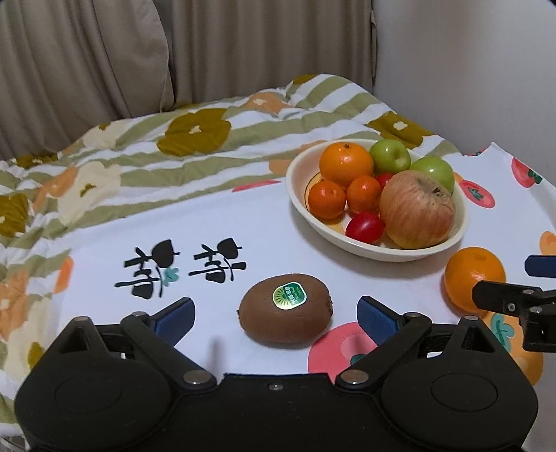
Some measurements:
How far is pixel 75,293 from me, looking through this camera (centimetres)? No need to be exact. Answer in JSON.
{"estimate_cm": 21}
The kiwi at 285,309 is less than 7cm from camera, true? Answer in JSON.
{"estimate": false}
How far back from the lens is pixel 235,346 (centimetres)? No need to be exact. Answer in JSON.
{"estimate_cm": 18}
Please tell me the depth of pixel 453,255 as seen from the camera. (in centimetres) No need to be exact. Answer in JSON.
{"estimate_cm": 19}
Looking at this photo, what's the depth of pixel 288,208 (centimetres)? No need to be exact. Answer in JSON.
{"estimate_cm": 29}
How far is the kiwi at 285,309 to pixel 288,208 (centimetres)? No need to be exact. Answer in JSON.
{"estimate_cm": 15}
In the actual world, pixel 189,370 is how far from pixel 75,293 (centimetres)? No need to be exact. Answer in JSON.
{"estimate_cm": 24}
